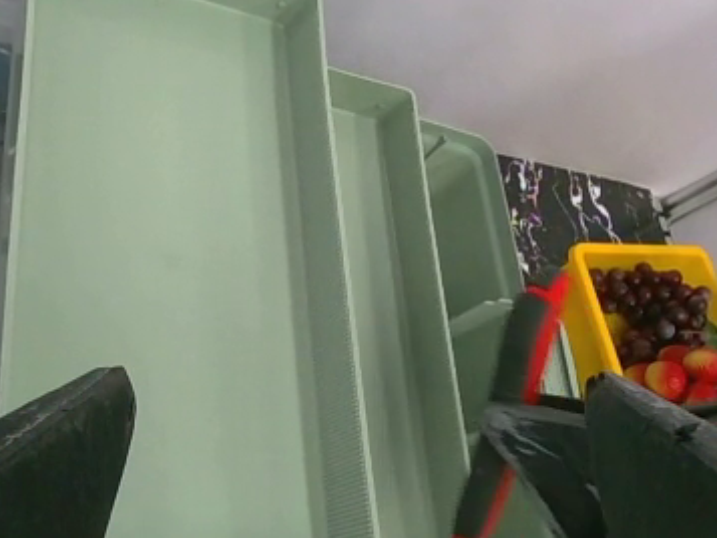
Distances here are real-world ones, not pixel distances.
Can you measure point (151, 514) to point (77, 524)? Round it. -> They're about 24 centimeters apart.
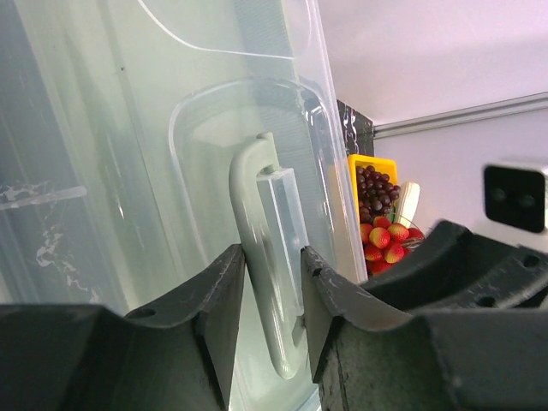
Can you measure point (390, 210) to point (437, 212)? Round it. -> They're about 19 centimeters apart.
